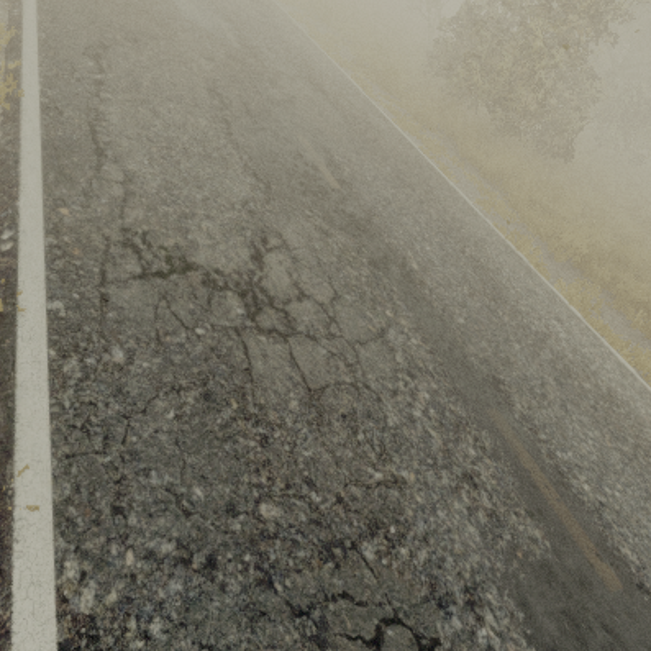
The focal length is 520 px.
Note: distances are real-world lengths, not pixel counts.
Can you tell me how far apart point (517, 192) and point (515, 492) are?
28.3 ft

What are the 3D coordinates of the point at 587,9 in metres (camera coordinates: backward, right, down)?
(-11.36, 6.03, -7.30)

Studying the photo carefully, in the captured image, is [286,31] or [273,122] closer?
[273,122]

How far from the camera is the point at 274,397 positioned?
379cm

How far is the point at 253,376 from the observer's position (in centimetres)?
384

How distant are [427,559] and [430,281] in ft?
11.1

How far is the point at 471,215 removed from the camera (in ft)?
29.3

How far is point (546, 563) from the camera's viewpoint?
3891mm

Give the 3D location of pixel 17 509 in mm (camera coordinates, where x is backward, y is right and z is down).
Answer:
(-2631, -1491, 864)

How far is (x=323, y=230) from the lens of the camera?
19.1ft

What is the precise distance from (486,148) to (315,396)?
11603mm

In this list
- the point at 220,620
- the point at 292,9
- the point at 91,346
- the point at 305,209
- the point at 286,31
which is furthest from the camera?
the point at 292,9

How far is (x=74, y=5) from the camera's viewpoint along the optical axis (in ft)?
24.5

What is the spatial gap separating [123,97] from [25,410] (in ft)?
14.8

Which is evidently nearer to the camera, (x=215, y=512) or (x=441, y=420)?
(x=215, y=512)

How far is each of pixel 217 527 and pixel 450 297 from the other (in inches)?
156

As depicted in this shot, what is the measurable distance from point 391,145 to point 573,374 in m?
5.53

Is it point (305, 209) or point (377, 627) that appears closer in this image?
point (377, 627)

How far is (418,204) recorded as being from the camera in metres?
7.94

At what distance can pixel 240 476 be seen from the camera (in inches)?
128

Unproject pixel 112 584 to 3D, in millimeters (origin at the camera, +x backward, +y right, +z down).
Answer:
(-2598, -996, 1179)

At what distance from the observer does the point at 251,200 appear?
18.3 ft

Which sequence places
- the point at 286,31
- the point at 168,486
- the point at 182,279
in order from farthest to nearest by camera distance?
1. the point at 286,31
2. the point at 182,279
3. the point at 168,486
